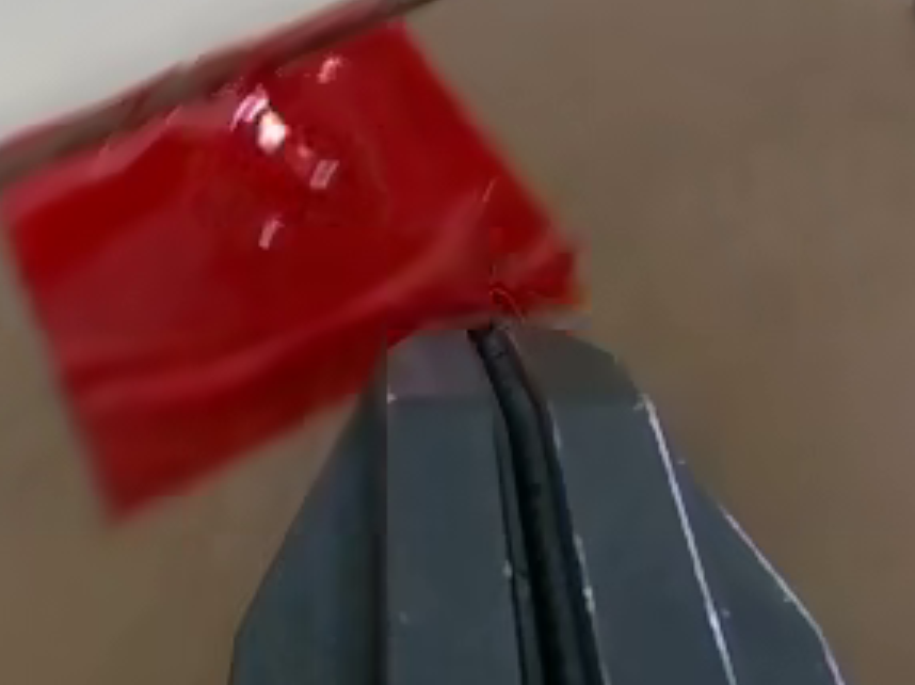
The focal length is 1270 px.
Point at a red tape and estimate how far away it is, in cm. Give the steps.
Position in the image: (228, 260)
Edges: (53, 354), (492, 145)
Span in pixels = √((492 - 53)² + (354 - 145)²) = 486 px
Actual span ≈ 4.5 cm
Distance from the camera = focal length · actual span / span in pixels = 1270 · 4.5 / 486 = 11.8 cm
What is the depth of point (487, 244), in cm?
11.2
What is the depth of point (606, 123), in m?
0.124
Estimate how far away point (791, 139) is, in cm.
12.1
